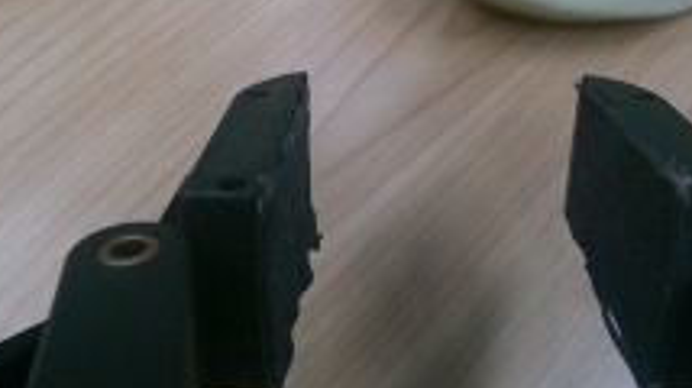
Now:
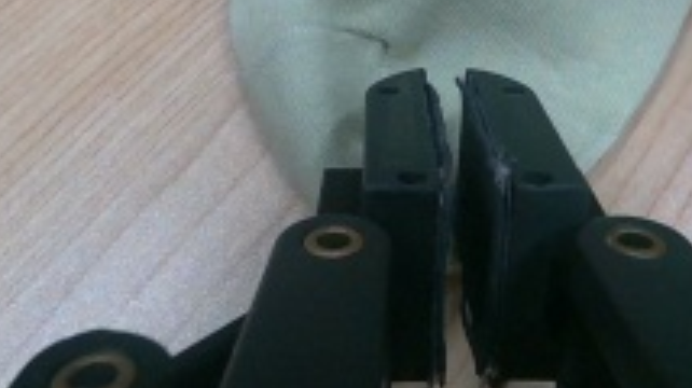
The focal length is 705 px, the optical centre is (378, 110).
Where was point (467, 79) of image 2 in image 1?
on the gripper
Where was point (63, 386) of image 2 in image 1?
on the gripper
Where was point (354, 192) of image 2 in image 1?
on the gripper
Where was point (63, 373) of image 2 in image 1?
on the gripper
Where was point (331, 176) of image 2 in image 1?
on the gripper
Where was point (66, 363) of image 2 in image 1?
on the gripper
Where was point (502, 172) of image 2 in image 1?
on the gripper
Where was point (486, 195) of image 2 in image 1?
on the gripper
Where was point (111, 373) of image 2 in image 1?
on the gripper
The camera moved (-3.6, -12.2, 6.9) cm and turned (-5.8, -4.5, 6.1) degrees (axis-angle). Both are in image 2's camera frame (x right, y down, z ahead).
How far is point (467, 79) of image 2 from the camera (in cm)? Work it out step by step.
Match in image 1: it moves with the camera, so can't triangulate
Depth ≈ 9.6 cm
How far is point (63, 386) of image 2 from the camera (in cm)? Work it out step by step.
Match in image 1: it moves with the camera, so can't triangulate
Depth ≈ 5.7 cm
